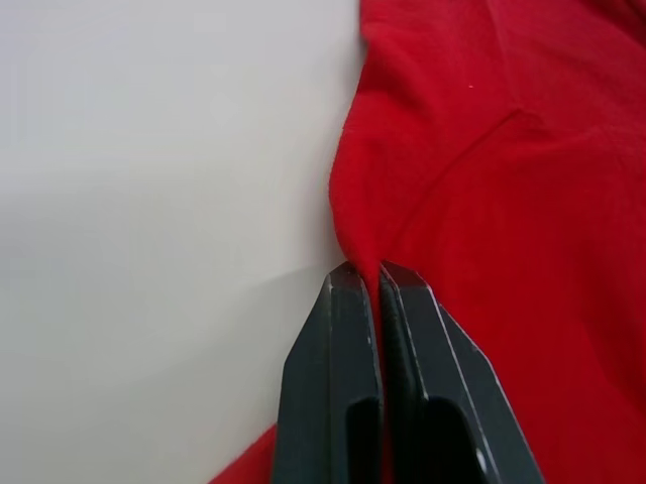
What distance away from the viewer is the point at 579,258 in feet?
0.396

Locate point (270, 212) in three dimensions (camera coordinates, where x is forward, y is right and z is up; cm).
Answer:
(10.9, -1.5, 0.8)

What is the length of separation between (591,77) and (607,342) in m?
0.119

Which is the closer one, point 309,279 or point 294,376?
point 294,376

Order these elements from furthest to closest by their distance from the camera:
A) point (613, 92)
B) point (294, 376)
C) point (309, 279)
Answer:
point (613, 92) → point (309, 279) → point (294, 376)

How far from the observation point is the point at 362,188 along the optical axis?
104 millimetres

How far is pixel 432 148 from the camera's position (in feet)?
0.393

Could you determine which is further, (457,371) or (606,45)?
(606,45)

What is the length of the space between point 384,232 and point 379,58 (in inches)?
2.63

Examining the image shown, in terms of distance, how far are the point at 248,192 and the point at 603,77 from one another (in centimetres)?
16.1

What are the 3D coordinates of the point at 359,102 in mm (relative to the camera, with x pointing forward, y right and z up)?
(125, 12, 44)

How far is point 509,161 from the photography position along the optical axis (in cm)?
13.1

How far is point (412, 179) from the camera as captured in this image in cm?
11.3

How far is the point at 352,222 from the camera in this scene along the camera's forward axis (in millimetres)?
101

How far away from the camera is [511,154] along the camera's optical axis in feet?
0.437

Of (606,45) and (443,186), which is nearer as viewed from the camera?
(443,186)

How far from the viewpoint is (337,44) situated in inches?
6.29

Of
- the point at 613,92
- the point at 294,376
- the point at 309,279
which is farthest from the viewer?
the point at 613,92

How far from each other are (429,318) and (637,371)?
78mm

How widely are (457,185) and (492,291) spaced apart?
3.3 cm

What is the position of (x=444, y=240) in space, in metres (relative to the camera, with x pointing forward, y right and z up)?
(0.110, 0.034, 0.000)

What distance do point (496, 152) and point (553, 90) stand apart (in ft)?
0.175

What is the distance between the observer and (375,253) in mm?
96
